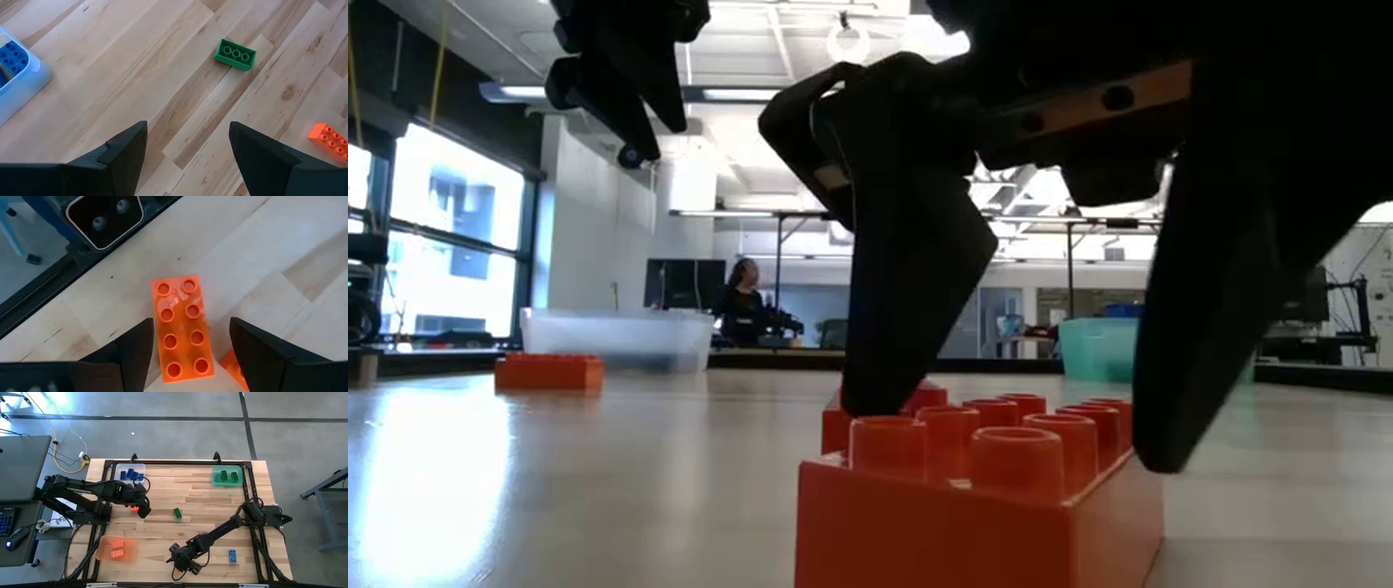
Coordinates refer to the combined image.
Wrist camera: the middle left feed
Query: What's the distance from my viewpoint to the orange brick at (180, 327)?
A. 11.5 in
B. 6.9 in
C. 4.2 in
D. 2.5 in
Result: C. 4.2 in
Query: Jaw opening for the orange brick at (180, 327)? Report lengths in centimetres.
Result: 3.1 cm
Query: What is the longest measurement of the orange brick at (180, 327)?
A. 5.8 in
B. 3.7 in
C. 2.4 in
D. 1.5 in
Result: C. 2.4 in
